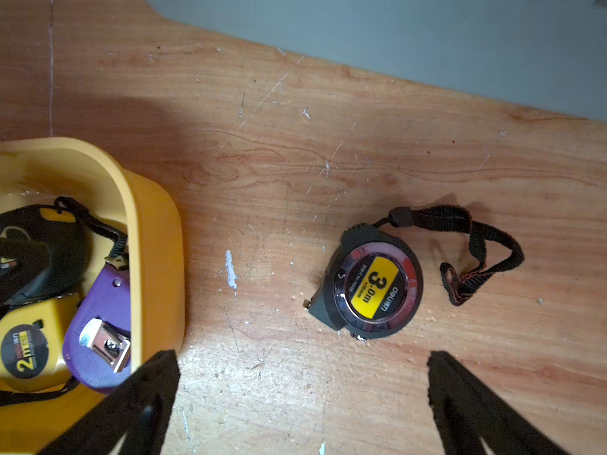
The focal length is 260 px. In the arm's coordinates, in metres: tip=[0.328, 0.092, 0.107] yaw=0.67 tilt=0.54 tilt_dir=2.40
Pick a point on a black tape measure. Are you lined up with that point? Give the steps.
Black tape measure: pixel (368, 296)
Going straight down, the gripper lands at: (317, 319)
Error right in the picture ≈ 0.030 m
Error up in the picture ≈ 0.014 m
Picture right, in the arm's axes = (cos(yaw), sin(yaw)) = (cos(0.67), sin(0.67)) = (0.784, 0.621)
Picture up, in the arm's axes = (-sin(yaw), cos(yaw)) = (-0.621, 0.784)
Move = error right × picture right + error up × picture up = 0.030 × (0.784, 0.621) + 0.014 × (-0.621, 0.784) = (0.015, 0.030) m
Goal = tip + move = (0.328, 0.092) + (0.015, 0.030) = (0.343, 0.122) m
Distance to move = √(0.015² + 0.030²) = 0.034 m
Lined up (within 0.02 m)? 0.034 ≥ 0.02, so no
